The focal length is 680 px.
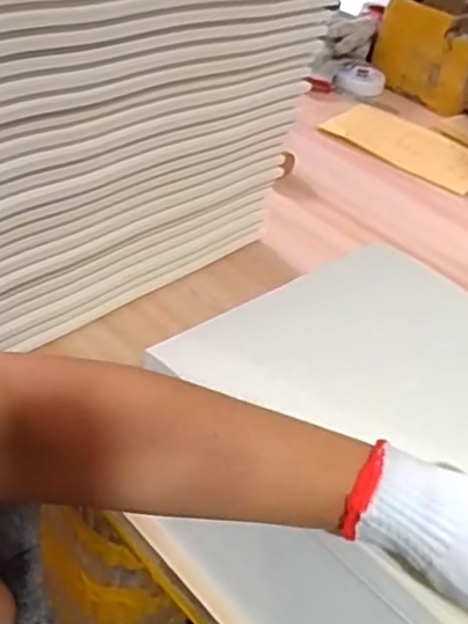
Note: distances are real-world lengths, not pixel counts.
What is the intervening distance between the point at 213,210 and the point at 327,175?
346mm

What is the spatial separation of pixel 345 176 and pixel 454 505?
2.496 ft

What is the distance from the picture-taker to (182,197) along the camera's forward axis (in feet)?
2.15

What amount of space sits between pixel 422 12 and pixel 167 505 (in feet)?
3.67

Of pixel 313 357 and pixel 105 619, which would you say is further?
pixel 105 619

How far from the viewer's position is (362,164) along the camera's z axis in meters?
1.05

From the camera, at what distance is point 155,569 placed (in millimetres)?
492

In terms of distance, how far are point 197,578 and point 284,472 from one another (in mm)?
192

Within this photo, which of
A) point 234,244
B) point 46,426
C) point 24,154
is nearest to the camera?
point 46,426

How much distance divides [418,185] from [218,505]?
2.614 feet

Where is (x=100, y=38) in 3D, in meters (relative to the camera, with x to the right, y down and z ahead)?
(-0.093, -0.189, 0.470)

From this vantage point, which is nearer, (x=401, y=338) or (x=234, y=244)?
(x=401, y=338)

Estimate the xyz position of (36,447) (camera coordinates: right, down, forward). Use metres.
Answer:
(-0.098, 0.067, 0.328)

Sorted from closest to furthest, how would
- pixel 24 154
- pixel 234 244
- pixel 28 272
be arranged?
pixel 24 154, pixel 28 272, pixel 234 244

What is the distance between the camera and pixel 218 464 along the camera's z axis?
1.082 ft

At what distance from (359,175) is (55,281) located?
588 mm

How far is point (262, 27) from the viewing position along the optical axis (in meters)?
0.60

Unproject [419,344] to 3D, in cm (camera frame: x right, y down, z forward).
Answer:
(13.1, 2.4, 48.8)

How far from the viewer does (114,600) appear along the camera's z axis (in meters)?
0.72

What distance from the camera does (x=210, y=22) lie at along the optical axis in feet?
1.80

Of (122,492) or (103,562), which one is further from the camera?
(103,562)

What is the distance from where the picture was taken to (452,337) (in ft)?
1.61

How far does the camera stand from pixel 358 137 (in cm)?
112.4
